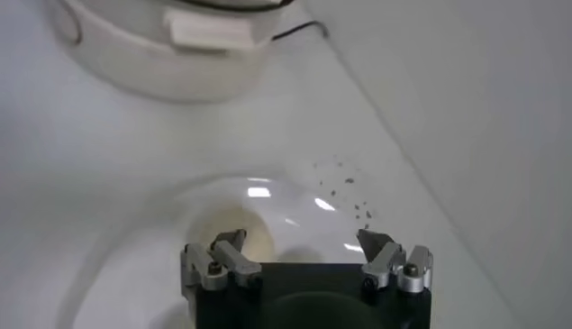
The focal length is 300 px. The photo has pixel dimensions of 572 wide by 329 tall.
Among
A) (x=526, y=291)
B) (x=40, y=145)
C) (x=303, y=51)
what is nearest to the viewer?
(x=40, y=145)

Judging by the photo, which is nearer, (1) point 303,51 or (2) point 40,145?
(2) point 40,145

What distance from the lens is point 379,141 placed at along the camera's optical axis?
20.16 inches

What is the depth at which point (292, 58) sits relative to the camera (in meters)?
0.54

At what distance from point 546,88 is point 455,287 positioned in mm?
276

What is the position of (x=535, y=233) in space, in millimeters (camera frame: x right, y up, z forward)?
(332, -92, 389)

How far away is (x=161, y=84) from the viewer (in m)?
0.35

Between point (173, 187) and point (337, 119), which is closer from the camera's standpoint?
point (173, 187)

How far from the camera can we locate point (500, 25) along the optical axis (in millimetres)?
381

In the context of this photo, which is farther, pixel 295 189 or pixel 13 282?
pixel 295 189

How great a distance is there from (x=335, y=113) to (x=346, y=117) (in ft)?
0.07

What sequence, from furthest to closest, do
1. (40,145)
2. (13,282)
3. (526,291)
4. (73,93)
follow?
(526,291)
(73,93)
(40,145)
(13,282)

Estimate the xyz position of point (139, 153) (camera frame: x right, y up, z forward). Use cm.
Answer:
(-16.3, 1.2, 33.2)

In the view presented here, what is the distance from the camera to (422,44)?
0.47m

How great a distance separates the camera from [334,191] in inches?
16.21

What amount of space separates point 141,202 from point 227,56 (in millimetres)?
187

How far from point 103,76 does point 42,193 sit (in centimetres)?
16.2

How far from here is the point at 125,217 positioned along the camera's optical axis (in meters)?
0.29

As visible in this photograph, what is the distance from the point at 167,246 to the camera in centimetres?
27.4

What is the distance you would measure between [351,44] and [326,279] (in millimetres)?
532

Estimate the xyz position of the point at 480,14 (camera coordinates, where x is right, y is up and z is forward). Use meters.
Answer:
(0.261, 0.201, 0.397)

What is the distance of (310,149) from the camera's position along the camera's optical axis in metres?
0.44

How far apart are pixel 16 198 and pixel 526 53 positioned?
0.57 m
